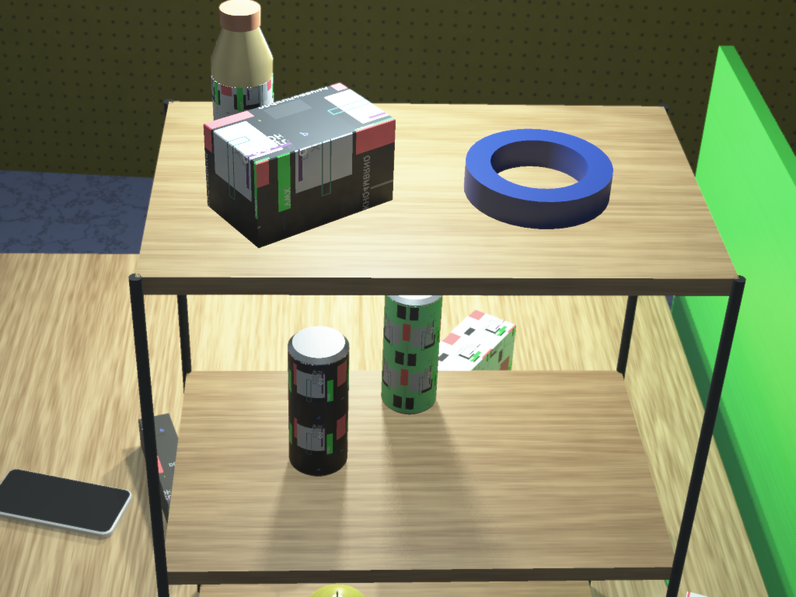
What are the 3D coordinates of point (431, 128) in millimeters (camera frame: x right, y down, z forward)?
(28, -143, 1166)

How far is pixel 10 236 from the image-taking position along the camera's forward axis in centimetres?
369.6

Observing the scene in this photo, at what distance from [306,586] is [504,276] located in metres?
0.66

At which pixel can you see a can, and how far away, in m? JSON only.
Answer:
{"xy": [318, 400], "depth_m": 1.185}

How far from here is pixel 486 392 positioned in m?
1.35

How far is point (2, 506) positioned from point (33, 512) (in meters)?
0.04

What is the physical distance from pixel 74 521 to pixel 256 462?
0.44 meters

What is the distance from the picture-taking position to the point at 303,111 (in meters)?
1.03

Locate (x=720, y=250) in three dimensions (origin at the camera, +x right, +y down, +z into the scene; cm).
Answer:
(23.9, -3.5, 102.6)

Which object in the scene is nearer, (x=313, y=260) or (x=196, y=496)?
(x=313, y=260)

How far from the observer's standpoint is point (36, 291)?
6.539 ft

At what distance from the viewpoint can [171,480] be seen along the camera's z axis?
5.294 ft

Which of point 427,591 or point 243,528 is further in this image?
point 427,591

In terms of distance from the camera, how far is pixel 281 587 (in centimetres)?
152.3

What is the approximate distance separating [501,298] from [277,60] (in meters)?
1.91

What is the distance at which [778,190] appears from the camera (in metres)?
1.68

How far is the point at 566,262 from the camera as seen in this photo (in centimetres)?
100.6

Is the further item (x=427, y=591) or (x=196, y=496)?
(x=427, y=591)
